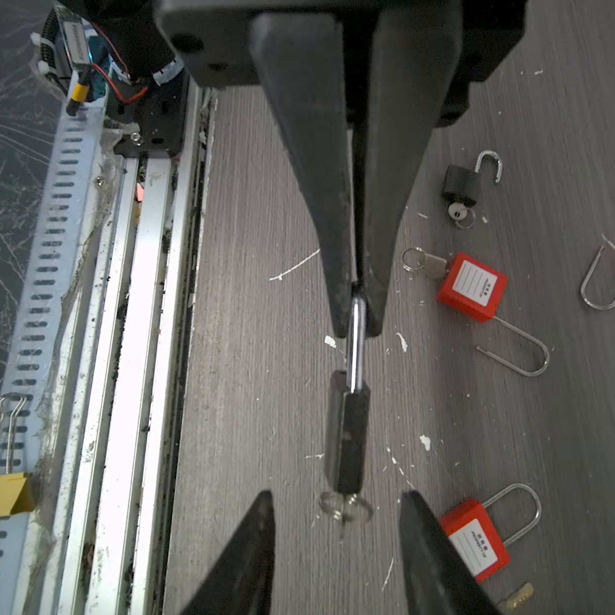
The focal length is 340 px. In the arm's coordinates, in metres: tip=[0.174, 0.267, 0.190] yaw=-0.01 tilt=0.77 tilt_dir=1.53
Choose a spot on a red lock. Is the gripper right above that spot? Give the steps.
Red lock: at (467, 524)
Spot straight below the gripper: (336, 501)
Gap right in the picture ≈ 0.093 m
Gap up in the picture ≈ -0.043 m
Picture right, in the arm's axes = (cos(yaw), sin(yaw)) = (cos(-0.01), sin(-0.01)) = (1.000, -0.010)
Picture up, in the arm's axes = (-sin(yaw), cos(yaw)) = (0.010, 1.000)
Move = gap right * picture right + gap up * picture up = 0.093 * (1.000, -0.010) + (-0.043) * (0.010, 1.000) = (0.093, -0.044) m
New position = tip + move = (0.174, 0.267) + (0.093, -0.044) = (0.267, 0.223) m
Length of the move = sqrt(0.093^2 + (-0.044)^2) = 0.103 m
Lined up (within 0.02 m)? 0.103 >= 0.02, so no
